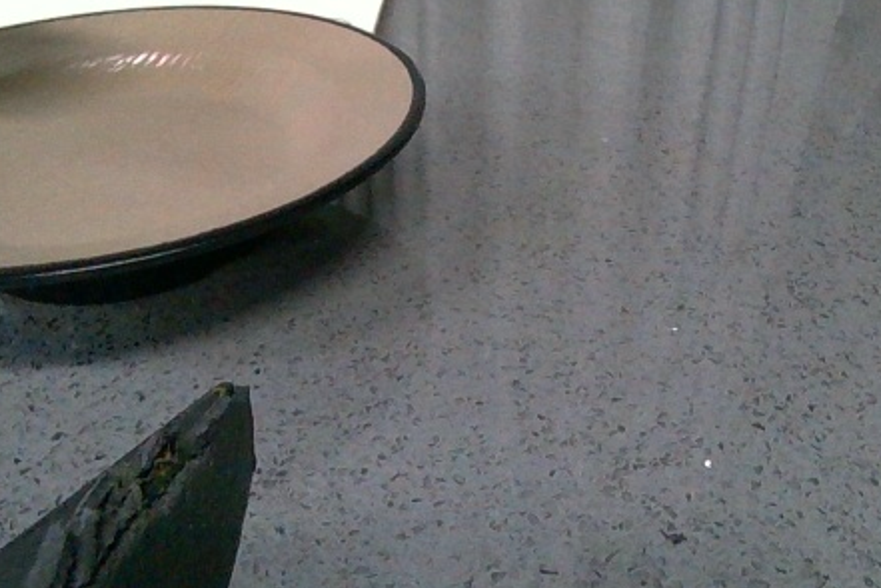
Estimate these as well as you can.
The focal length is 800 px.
what sideways move puts the gripper in line with the plate at column 46, row 151 in inches? Just the number. Count right as positive.
Answer: -7.0
What's the along-axis gap between the gripper tips and the plate at column 46, row 151 in inches? Just the number.
Answer: 7.8
